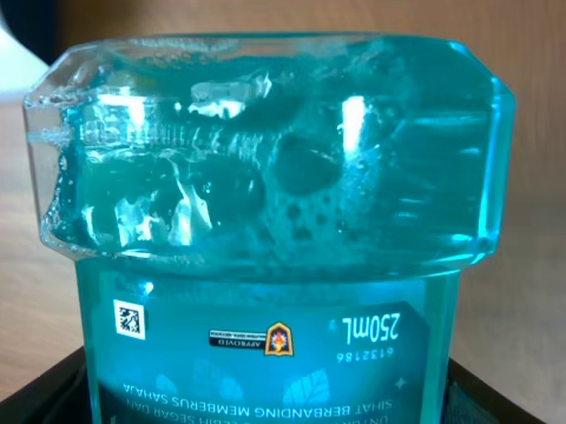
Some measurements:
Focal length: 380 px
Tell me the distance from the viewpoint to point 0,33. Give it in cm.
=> 15.8
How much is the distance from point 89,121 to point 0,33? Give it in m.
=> 0.147
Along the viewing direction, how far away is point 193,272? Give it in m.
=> 0.058
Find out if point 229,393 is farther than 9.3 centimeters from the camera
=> nope
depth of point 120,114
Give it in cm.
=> 5.9
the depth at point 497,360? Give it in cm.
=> 16.5
